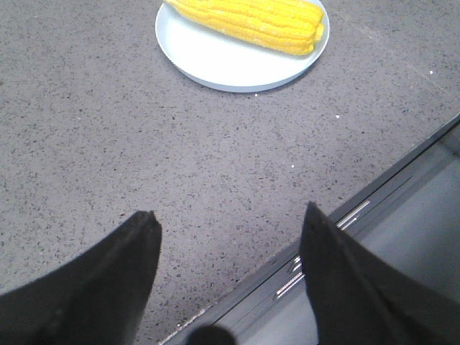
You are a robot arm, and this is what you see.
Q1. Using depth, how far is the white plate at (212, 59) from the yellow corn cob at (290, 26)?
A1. 3.3 in

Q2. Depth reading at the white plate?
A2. 14.5 in

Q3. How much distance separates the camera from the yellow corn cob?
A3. 13.3 in

